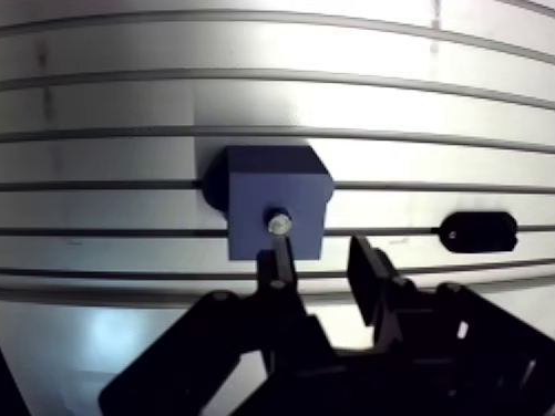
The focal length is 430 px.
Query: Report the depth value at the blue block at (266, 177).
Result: about 309 mm
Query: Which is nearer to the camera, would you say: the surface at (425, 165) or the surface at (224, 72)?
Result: the surface at (224, 72)
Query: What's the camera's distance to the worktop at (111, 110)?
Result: about 338 mm
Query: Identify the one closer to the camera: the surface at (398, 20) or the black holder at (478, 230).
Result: the surface at (398, 20)
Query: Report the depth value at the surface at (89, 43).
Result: about 310 mm
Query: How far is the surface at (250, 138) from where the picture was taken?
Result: about 365 mm
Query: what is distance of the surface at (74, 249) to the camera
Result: about 389 mm
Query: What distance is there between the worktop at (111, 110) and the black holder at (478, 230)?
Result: about 378 mm
